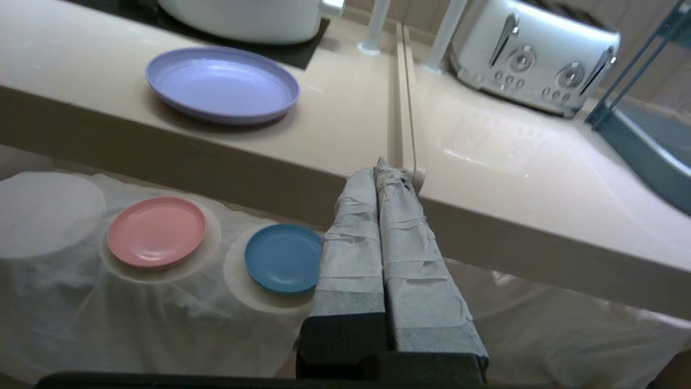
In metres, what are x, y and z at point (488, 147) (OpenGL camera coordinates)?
(0.232, 0.081, -0.573)

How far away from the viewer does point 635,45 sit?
2.970 ft

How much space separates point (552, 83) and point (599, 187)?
27.5 centimetres

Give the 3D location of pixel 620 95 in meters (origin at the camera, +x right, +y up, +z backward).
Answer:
(0.574, 0.213, -0.725)

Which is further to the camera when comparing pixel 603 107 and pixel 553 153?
pixel 603 107

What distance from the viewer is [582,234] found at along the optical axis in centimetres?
45.4

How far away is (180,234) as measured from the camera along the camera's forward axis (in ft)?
2.54

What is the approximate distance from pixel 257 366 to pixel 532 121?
79.1 centimetres

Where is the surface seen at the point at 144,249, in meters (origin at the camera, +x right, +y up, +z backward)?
(-0.434, -0.112, -0.736)

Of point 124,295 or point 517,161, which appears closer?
point 517,161

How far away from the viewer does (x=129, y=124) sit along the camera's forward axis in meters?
0.40

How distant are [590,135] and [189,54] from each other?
792mm

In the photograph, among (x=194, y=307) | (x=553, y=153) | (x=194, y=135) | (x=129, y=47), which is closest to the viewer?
(x=194, y=135)

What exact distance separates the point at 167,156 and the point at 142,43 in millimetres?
237

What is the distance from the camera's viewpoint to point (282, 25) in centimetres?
61.7

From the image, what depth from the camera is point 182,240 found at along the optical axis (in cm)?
76.6

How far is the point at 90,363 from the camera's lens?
26.97 inches

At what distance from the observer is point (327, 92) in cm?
57.0

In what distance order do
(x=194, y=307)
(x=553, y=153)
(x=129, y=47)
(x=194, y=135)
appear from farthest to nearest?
(x=194, y=307), (x=553, y=153), (x=129, y=47), (x=194, y=135)

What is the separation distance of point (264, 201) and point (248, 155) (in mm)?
70

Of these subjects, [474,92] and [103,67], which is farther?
[474,92]

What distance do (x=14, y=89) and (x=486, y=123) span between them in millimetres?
680

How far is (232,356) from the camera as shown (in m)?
0.76
